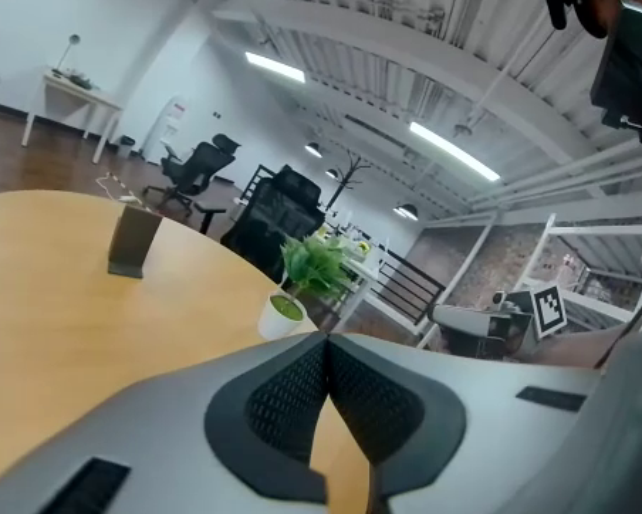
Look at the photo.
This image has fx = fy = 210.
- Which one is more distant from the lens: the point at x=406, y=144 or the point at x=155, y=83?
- The point at x=406, y=144
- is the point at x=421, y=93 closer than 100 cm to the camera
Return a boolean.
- False
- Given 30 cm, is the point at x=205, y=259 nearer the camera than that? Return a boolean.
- False
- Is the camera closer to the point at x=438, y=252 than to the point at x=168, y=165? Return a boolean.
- False
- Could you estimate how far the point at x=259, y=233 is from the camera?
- About 135 cm
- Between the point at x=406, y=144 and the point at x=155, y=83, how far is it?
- About 432 cm
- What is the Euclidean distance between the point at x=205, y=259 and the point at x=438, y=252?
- About 517 cm
